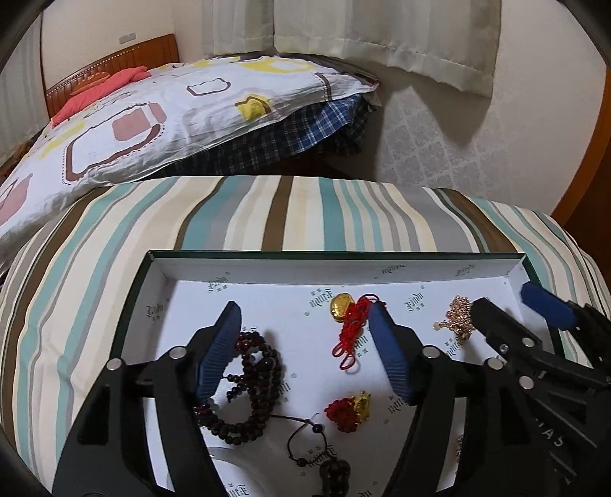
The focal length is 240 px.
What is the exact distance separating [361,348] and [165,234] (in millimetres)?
197

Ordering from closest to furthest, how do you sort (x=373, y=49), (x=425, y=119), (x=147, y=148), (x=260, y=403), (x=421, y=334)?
(x=260, y=403) → (x=421, y=334) → (x=147, y=148) → (x=373, y=49) → (x=425, y=119)

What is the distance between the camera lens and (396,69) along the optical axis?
1.832ft

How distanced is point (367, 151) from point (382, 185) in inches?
26.11

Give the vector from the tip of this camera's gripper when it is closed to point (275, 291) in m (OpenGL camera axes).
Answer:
(-0.022, 0.003, -0.036)

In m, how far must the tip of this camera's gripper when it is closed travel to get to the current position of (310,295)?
0.035

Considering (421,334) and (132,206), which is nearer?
(421,334)

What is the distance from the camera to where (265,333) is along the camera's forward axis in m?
0.146

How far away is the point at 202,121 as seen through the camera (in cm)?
41.8

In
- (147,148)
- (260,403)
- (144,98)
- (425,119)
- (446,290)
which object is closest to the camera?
(260,403)

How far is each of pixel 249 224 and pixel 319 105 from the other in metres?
0.544

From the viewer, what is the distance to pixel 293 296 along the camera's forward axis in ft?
0.541

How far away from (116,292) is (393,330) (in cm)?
21.2

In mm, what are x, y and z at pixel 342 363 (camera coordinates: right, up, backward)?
(23, -73, -135)

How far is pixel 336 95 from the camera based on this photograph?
58.0cm

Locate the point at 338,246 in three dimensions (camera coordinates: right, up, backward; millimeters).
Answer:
(26, 0, -189)

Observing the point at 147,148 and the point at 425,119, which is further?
the point at 425,119

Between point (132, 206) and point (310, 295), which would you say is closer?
point (310, 295)

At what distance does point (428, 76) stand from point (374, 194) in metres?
0.520

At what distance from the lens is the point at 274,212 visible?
217mm

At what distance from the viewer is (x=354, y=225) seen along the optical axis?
0.668 ft

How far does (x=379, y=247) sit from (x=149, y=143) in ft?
1.491

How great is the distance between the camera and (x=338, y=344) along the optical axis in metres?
0.142

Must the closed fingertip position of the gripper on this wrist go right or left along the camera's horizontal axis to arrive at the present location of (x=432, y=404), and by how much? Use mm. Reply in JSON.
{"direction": "right", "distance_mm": 36}

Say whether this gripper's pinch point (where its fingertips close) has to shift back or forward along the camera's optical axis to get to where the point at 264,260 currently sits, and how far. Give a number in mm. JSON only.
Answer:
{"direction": "forward", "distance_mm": 21}

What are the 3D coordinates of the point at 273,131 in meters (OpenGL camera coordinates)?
(-0.084, 0.296, -0.553)

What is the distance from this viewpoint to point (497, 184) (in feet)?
1.755
